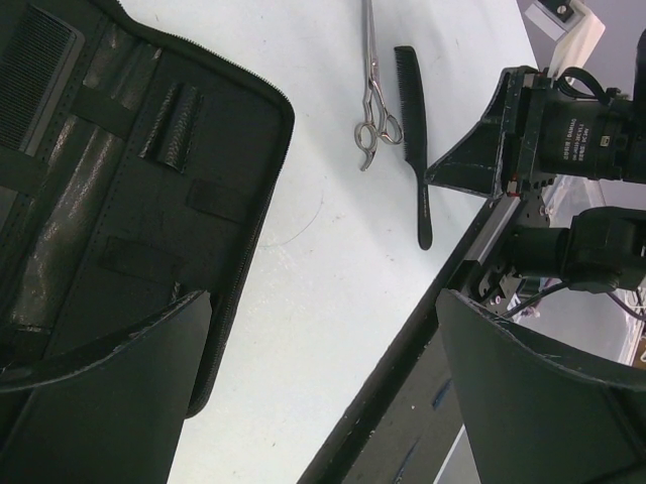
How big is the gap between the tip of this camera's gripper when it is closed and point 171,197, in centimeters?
13.8

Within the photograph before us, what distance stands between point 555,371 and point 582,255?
15.88 inches

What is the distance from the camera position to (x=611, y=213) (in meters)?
0.41

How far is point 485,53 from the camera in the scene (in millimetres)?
474

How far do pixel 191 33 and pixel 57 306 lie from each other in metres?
0.19

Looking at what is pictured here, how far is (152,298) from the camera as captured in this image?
232 millimetres

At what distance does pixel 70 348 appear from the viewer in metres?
0.21

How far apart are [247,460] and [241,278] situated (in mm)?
145

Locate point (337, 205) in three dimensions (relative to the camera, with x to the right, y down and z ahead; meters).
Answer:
(0.010, -0.034, 0.339)

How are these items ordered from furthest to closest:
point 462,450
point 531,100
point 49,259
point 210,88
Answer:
1. point 462,450
2. point 531,100
3. point 210,88
4. point 49,259

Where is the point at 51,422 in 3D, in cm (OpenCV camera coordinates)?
(-4.5, 2.9, 6.4)

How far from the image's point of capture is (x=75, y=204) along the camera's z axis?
8.47 inches

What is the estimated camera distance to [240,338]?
0.29m

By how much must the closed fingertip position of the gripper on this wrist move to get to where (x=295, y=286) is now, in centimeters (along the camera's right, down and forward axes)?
(-2.3, 1.6, 16.5)

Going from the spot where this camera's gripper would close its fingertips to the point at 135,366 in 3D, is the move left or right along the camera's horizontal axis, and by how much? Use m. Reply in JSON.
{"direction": "left", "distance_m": 0.043}

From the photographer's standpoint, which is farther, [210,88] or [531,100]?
[531,100]

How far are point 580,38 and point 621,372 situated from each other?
0.995ft

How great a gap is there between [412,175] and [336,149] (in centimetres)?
9.9

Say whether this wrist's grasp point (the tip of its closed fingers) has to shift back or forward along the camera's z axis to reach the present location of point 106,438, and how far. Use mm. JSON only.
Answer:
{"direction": "back", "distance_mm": 70}

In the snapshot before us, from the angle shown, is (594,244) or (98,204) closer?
(98,204)

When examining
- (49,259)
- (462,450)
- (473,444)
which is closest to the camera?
(473,444)

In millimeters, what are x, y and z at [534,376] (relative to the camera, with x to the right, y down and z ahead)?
(43, 27, 80)

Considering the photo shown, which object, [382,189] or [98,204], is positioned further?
[382,189]

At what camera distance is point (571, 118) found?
28.4 centimetres

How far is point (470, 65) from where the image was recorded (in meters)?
0.46

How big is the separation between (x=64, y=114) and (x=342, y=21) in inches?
9.27

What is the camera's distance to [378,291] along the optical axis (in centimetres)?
37.1
